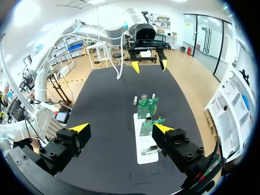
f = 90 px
Can you tell me whether the surface at x=156, y=82 or the boards at x=147, y=106 is closer to the camera?
=> boards at x=147, y=106
Can you tell me whether the surface at x=93, y=30 or the surface at x=117, y=50 is closer to the camera?
=> surface at x=93, y=30
Can you tell me whether the surface at x=115, y=135 or the surface at x=183, y=43 is closer to the camera?
=> surface at x=115, y=135
Can you tell me whether the surface at x=70, y=78 or the surface at x=179, y=48 is closer to the camera?
=> surface at x=70, y=78
dist the surface at x=93, y=30 to the surface at x=117, y=50 in metres? Round it. Number only.
=> 3.2
Based on this photo, what's the distance between the surface at x=179, y=48 and the boards at x=147, y=106 in metres? Round it. Number only.
=> 5.3
How far would I have to move to get from the surface at x=156, y=82 to the surface at x=115, y=135 in a straight line in metres? Round it. Number only.
=> 0.4
